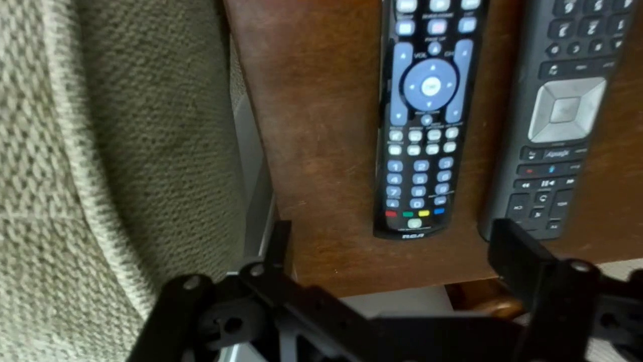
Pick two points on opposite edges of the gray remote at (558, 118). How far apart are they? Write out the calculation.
Physical span ≈ 4.5 cm
Edge pixels: (509, 108), (593, 126)
Apparent span = √((593 - 509)² + (126 - 108)²) = 86 px
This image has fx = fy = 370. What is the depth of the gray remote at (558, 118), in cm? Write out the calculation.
Depth = focal length × physical span / apparent span = 370 × 4.5 / 86 = 19.4 cm
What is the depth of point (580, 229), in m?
0.266
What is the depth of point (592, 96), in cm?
18.5
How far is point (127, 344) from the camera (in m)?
0.139
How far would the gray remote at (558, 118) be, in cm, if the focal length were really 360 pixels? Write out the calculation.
Depth = focal length × physical span / apparent span = 360 × 4.5 / 86 = 18.8 cm
